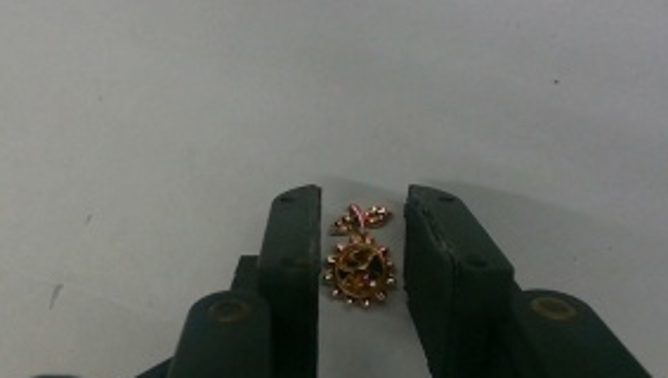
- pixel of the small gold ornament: (359,261)
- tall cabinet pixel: can't see any tall cabinet
